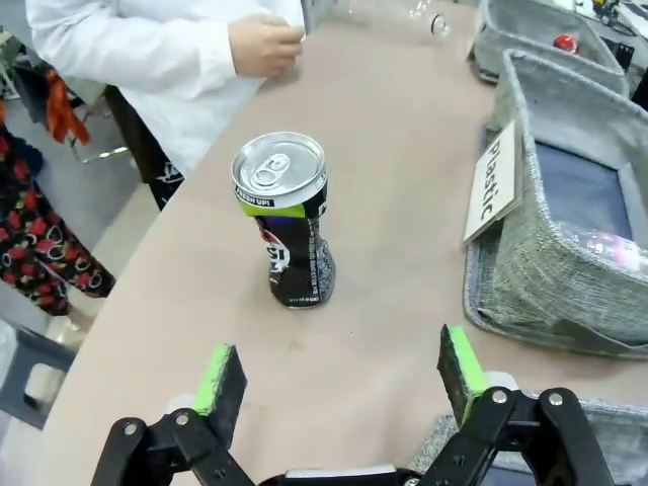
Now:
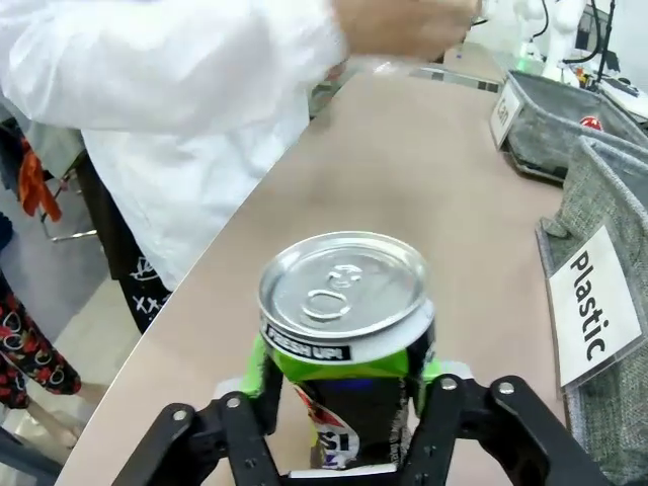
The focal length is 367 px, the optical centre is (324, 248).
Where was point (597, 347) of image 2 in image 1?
[488, 210]
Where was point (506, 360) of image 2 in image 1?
[422, 217]
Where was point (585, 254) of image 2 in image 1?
[498, 142]
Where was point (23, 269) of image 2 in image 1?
[57, 193]
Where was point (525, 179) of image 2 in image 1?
[484, 86]
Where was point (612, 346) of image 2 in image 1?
[495, 209]
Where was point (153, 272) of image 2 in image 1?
[179, 175]
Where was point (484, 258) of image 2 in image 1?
[423, 145]
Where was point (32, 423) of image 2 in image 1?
[73, 330]
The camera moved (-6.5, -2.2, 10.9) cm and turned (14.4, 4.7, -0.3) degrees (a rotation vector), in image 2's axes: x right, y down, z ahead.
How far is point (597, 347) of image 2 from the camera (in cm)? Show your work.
Same point in image 1: (488, 210)
Lens distortion: too large to triangulate
Estimated depth ≈ 18.6 cm
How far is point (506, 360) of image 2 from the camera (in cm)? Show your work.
Same point in image 1: (422, 217)
Lens distortion: too large to triangulate
Estimated depth ≈ 22.8 cm
